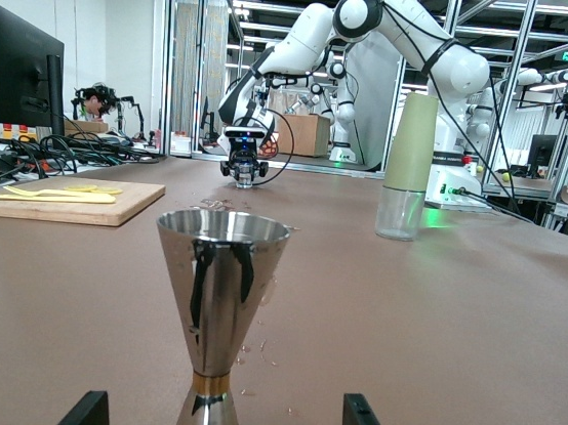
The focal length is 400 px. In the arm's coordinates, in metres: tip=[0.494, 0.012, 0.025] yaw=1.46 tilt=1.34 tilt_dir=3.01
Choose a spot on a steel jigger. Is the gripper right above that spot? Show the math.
Steel jigger: pixel (216, 337)
Where the gripper would land: (228, 400)
Error right in the picture ~ -0.006 m
Error up in the picture ~ -0.012 m, ignoring height (the point only appears above the landing spot because of the viewpoint)
Picture right, in the arm's axes = (cos(yaw), sin(yaw)) = (cos(1.46), sin(1.46)) = (0.111, 0.994)
Picture up, in the arm's axes = (-sin(yaw), cos(yaw)) = (-0.994, 0.111)
Move = error right * picture right + error up * picture up = -0.006 * (0.111, 0.994) + (-0.012) * (-0.994, 0.111) = (0.011, -0.007) m
New position = tip + move = (0.494, 0.012) + (0.011, -0.007) = (0.505, 0.005) m
Length of the move = sqrt(0.011**2 + (-0.007)**2) = 0.013 m
Lined up (within 0.02 m)? 0.013 < 0.02, so yes
